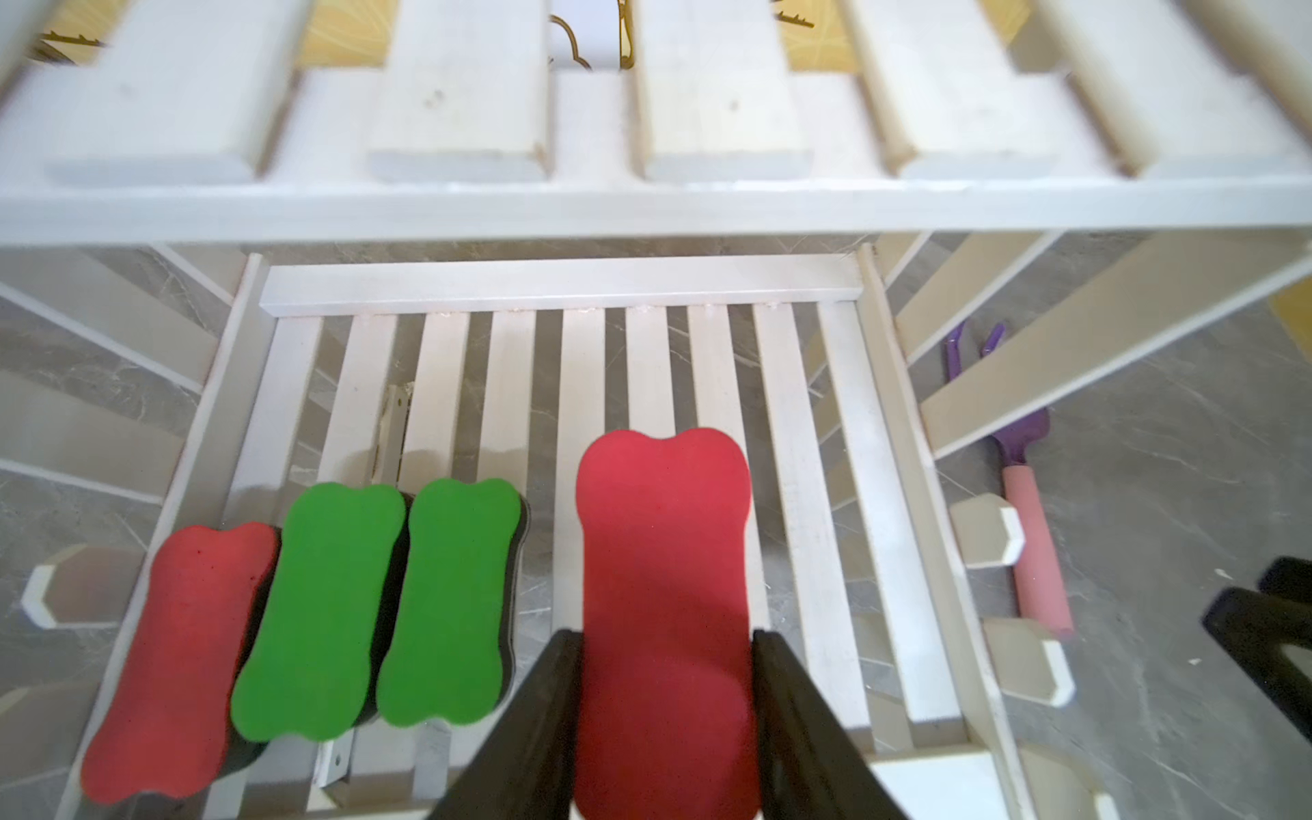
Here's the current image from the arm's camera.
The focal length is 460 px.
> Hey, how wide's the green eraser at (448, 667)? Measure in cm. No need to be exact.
4
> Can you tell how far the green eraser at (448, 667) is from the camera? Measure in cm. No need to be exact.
14
